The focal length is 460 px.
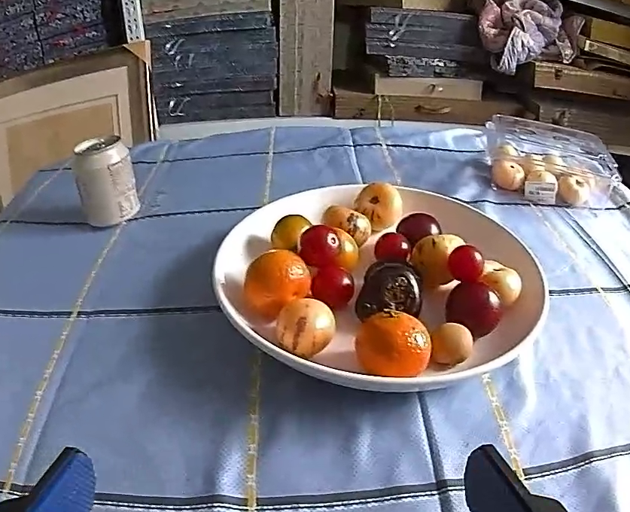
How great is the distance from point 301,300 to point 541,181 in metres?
0.375

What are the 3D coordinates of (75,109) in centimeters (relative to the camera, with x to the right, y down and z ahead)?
(-71.1, -46.9, 122.7)

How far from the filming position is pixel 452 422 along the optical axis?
0.267 m

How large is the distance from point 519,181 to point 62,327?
1.715 ft

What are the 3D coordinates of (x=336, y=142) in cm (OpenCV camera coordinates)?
(3.2, -16.3, 65.2)

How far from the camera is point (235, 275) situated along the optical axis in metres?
0.353

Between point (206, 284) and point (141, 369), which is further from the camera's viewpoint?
point (206, 284)

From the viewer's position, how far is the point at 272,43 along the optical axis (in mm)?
1310

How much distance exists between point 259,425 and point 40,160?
4.480 ft

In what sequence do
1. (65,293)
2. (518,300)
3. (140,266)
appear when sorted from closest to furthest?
1. (518,300)
2. (65,293)
3. (140,266)

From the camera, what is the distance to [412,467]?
241 mm

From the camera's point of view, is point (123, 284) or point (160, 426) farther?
point (123, 284)

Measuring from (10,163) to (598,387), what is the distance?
5.217 feet

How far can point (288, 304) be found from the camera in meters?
0.302

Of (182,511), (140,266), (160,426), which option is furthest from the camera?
(140,266)

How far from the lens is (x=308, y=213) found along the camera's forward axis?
437 millimetres

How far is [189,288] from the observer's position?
1.247 feet

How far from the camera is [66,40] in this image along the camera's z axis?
4.114 feet

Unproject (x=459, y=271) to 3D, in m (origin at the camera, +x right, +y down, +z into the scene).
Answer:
(0.104, 0.009, 0.321)

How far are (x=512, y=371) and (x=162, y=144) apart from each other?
588 mm

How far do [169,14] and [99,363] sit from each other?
4.165 ft

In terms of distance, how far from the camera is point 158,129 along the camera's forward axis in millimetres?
1413

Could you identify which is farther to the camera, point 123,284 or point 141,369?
point 123,284
